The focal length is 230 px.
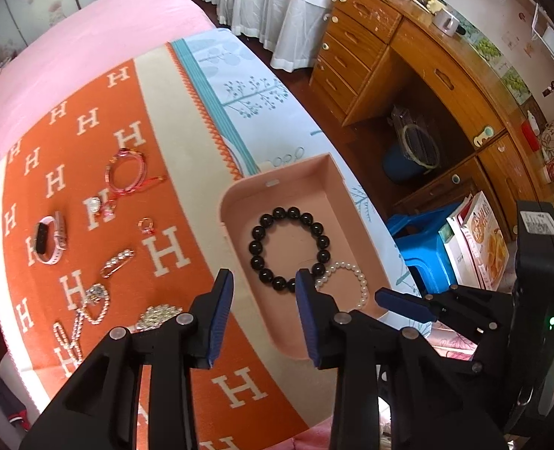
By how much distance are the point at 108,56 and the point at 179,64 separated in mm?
505

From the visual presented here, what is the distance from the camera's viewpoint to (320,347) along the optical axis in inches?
2.86

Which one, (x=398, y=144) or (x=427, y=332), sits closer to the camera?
(x=427, y=332)

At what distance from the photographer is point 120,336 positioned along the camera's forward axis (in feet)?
0.21

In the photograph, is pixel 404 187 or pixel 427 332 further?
pixel 404 187

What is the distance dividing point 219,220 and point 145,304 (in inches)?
5.35

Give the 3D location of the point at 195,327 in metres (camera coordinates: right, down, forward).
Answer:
(-0.030, 0.039, 0.076)

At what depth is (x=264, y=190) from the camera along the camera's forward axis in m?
0.26

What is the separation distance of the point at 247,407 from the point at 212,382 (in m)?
0.05

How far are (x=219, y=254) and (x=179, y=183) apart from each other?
99 mm

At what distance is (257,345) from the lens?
0.22 m

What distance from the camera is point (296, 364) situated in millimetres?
223

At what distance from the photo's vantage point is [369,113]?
1130mm

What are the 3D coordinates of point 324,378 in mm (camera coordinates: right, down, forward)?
(57, 180, 222)

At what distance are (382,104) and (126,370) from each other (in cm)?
141.9

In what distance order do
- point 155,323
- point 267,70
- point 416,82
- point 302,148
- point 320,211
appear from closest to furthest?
1. point 155,323
2. point 320,211
3. point 302,148
4. point 267,70
5. point 416,82

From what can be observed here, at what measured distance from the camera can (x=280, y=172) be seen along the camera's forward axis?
0.759ft

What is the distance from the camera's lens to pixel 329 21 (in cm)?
74.6

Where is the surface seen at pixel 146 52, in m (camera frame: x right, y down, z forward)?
(-0.259, -0.345, 0.308)

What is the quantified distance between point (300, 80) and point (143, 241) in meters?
1.37

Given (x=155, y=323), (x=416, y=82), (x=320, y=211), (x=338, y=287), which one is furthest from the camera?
(x=416, y=82)

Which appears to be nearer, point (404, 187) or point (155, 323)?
point (155, 323)

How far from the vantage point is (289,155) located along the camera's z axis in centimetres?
28.5
